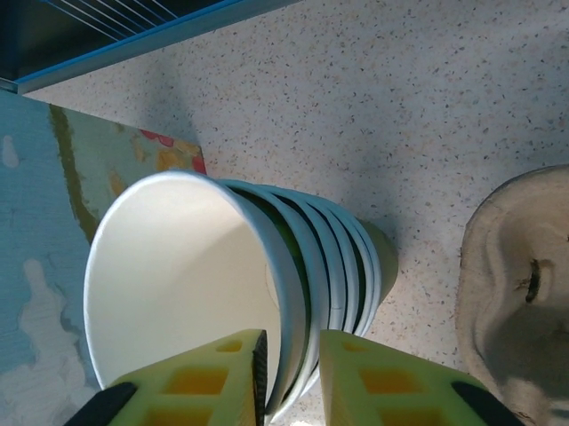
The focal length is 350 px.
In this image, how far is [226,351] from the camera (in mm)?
77

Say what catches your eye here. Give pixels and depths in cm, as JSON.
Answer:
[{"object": "bag", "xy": [36, 266], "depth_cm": 19.3}]

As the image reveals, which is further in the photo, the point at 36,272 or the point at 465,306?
the point at 36,272

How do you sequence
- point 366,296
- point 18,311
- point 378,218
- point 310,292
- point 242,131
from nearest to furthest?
point 310,292, point 366,296, point 18,311, point 378,218, point 242,131

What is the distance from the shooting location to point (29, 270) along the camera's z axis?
0.19m

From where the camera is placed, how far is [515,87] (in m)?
0.23

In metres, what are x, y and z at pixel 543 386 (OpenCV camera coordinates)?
(0.106, 0.070, 0.141)

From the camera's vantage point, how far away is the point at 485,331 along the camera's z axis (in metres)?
0.15

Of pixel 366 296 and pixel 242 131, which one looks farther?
pixel 242 131

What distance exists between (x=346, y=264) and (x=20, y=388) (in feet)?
0.58

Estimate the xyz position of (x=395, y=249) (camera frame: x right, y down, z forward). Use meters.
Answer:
(0.082, 0.025, 0.261)

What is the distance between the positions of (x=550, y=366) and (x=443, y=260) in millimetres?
102

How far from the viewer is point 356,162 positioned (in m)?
0.28

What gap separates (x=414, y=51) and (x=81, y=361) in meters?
0.30

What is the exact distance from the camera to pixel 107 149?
0.26 m

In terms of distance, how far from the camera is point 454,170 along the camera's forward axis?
0.795ft

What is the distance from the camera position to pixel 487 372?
0.14m

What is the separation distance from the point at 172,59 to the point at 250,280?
1.040 ft
